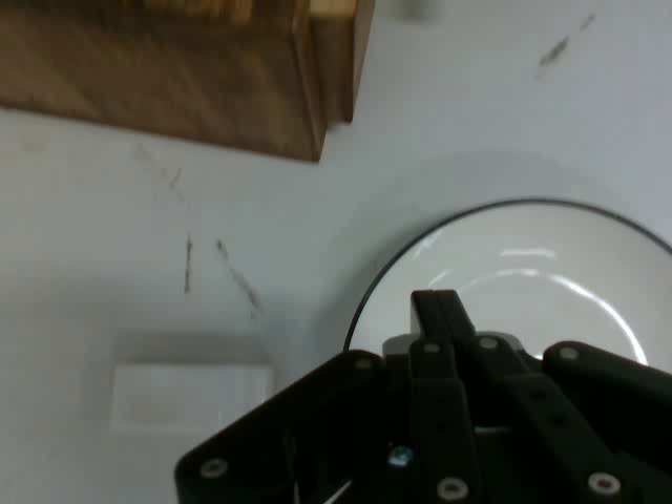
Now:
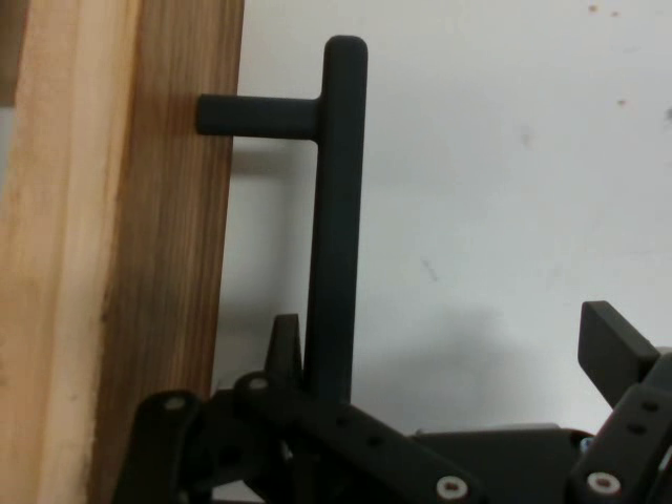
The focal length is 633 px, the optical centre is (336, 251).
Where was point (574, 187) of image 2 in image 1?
out of view
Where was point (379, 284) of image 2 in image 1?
out of view
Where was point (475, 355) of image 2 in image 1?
out of view
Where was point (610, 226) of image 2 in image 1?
out of view
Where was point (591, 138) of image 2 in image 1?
out of view
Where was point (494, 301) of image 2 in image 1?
out of view
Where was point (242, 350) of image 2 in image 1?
out of view
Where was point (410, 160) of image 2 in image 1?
out of view
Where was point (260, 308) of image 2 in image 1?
out of view
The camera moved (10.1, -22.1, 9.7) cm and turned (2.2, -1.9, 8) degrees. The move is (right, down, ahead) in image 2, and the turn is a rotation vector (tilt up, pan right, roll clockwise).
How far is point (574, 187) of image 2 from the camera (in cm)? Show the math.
Match in image 1: out of view, so can't triangulate
Estimated depth: about 26.0 cm
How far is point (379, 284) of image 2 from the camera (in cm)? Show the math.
Match in image 1: out of view, so can't triangulate
Estimated depth: about 25.7 cm
